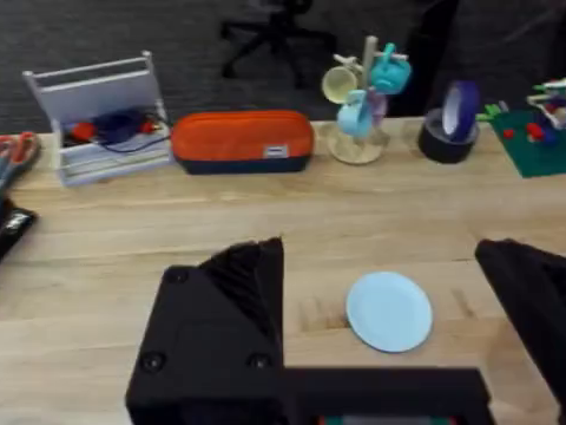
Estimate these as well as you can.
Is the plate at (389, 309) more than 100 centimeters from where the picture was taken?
no

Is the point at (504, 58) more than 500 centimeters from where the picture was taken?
no

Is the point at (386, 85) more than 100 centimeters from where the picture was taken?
no

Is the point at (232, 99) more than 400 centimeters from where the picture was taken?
no

